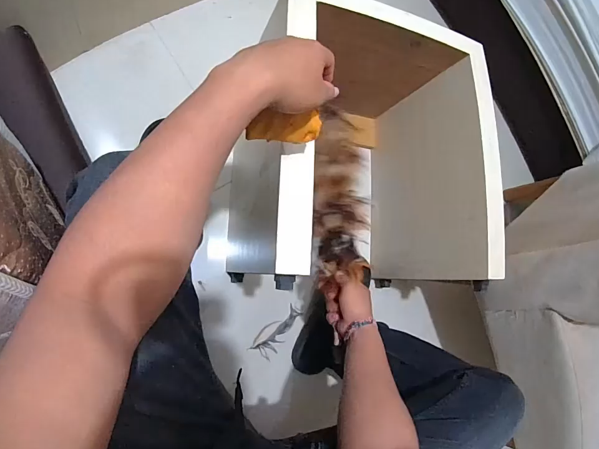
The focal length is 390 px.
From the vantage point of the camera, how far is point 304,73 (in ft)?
1.047

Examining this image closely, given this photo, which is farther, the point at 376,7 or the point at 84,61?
the point at 84,61

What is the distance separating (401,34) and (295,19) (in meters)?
0.221

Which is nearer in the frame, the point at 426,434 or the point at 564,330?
the point at 426,434

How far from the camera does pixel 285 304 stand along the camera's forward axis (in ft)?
2.826

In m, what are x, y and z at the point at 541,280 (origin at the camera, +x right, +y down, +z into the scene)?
(0.410, 0.092, 0.551)

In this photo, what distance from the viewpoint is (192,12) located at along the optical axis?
0.881 meters

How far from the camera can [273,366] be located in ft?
2.753

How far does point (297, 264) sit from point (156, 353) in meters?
0.202

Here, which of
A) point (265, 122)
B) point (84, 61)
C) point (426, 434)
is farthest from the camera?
point (84, 61)

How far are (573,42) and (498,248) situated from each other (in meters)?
0.710

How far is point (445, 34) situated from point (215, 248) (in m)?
0.655

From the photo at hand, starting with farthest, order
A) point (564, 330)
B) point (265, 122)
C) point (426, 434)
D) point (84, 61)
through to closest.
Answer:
point (84, 61), point (564, 330), point (426, 434), point (265, 122)

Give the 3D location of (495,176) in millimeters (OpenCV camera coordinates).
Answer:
(340, -82, 602)

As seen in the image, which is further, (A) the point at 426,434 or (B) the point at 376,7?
(B) the point at 376,7

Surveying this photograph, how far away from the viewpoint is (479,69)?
62.3 centimetres

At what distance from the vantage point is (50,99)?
1.676 feet

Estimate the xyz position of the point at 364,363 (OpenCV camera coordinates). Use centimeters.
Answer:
(9.5, 19.8, 52.3)

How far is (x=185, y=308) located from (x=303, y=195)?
20.1 cm

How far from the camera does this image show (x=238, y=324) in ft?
2.714

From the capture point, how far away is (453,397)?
492 mm

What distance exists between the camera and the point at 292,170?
481 mm

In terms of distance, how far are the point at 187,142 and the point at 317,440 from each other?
17.44 inches
